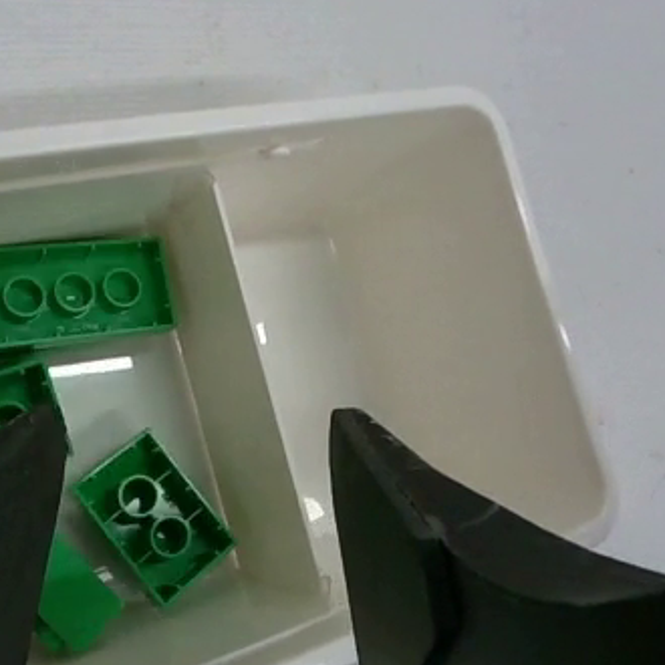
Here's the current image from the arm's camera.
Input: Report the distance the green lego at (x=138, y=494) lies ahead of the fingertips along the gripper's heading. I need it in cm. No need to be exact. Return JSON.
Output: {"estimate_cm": 4}
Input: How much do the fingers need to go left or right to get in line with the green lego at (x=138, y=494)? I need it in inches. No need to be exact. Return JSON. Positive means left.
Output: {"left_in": 1}
